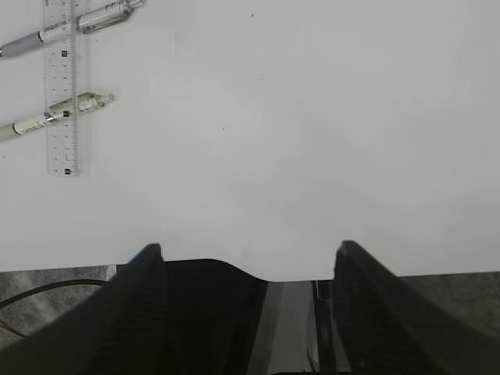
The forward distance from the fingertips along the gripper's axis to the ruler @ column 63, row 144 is 0.221 metres.
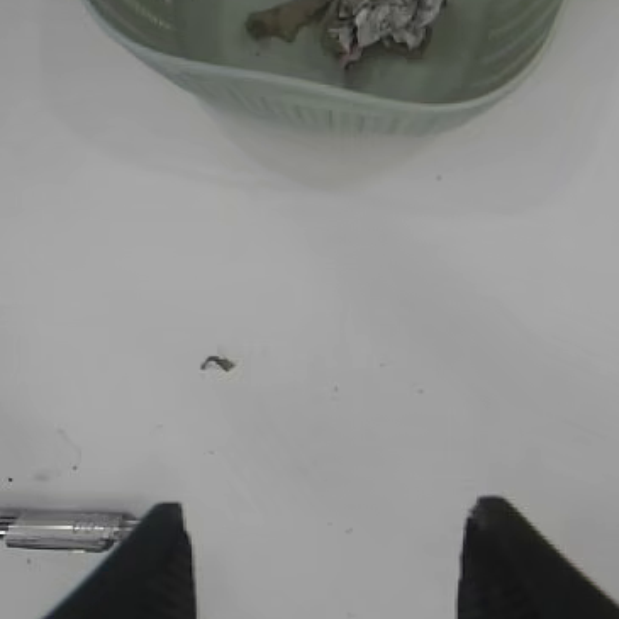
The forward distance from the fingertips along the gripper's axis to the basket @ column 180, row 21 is 0.261 metres.
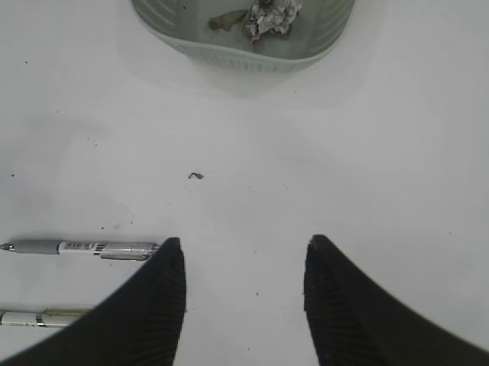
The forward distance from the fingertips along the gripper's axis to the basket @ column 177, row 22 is 0.259 metres.
